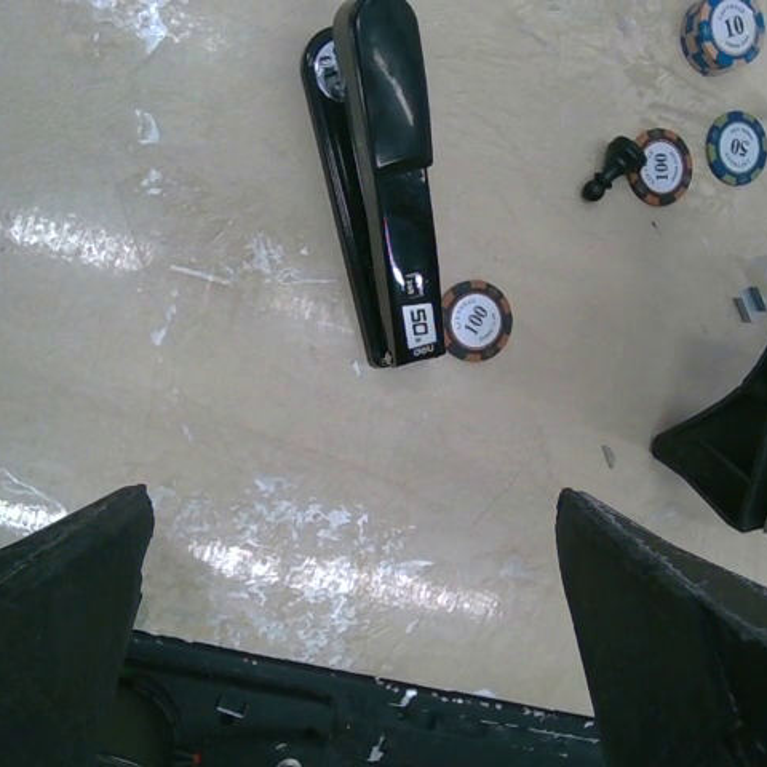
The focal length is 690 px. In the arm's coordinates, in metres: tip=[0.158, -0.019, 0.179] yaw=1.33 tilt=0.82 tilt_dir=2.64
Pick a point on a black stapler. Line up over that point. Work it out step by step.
Black stapler: pixel (363, 72)
Going straight down, the gripper lands at: (266, 419)
Gap right in the image ≈ 0.027 m
Gap up in the image ≈ 0.133 m
Image right, in the arm's axes = (cos(yaw), sin(yaw)) = (cos(1.33), sin(1.33)) = (0.238, 0.971)
Image up, in the arm's axes = (-sin(yaw), cos(yaw)) = (-0.971, 0.238)
Move = gap right × image right + gap up × image up = 0.027 × (0.238, 0.971) + 0.133 × (-0.971, 0.238) = (-0.123, 0.058) m
Goal = tip + move = (0.158, -0.019) + (-0.123, 0.058) = (0.035, 0.039) m
Length of the move = √((-0.123)² + 0.058²) = 0.136 m
Already lined up (within 0.02 m)? 0.136 ≥ 0.02, so no
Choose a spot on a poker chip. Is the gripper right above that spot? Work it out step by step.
Poker chip: pixel (476, 307)
Going straight down, the gripper lands at: (266, 419)
Gap right in the image ≈ 0.101 m
Gap up in the image ≈ 0.054 m
Image right, in the arm's axes = (cos(yaw), sin(yaw)) = (cos(1.33), sin(1.33)) = (0.238, 0.971)
Image up, in the arm's axes = (-sin(yaw), cos(yaw)) = (-0.971, 0.238)
Move = gap right × image right + gap up × image up = 0.101 × (0.238, 0.971) + 0.054 × (-0.971, 0.238) = (-0.028, 0.111) m
Goal = tip + move = (0.158, -0.019) + (-0.028, 0.111) = (0.130, 0.092) m
Length of the move = √((-0.028)² + 0.111²) = 0.114 m
Lined up (within 0.02 m)? 0.114 ≥ 0.02, so no
